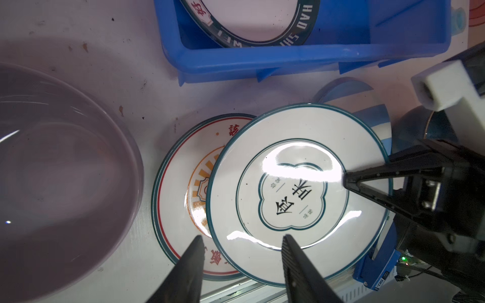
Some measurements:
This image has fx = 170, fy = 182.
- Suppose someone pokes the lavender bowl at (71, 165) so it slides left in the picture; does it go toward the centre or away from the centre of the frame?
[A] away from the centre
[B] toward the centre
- [A]
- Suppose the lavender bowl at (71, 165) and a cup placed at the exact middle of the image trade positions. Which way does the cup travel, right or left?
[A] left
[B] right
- [A]
